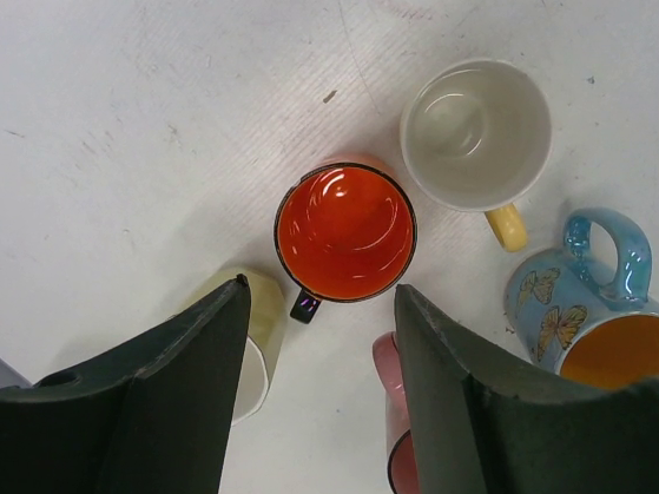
The yellow handle located at (507, 229) has a depth from the camera of 26.4 centimeters.
Relative to the camera, the spot at (566, 245) sits at a depth of 33.3 centimeters.
The spot at (162, 172) sits 37.0 centimeters from the camera.
The actual distance between the spot at (536, 296) and the yellow handle located at (507, 229) is close to 7.9 centimeters.
The distance from the camera to the spot at (446, 133) comes out to 33.8 centimeters.
The real-world distance between the spot at (291, 399) and the spot at (162, 172) is approximately 22.8 centimeters.
The distance separating the spot at (651, 15) and the spot at (566, 245) is roughly 16.3 centimeters.
The estimated depth of the spot at (291, 399) from the camera is 42.4 centimeters.
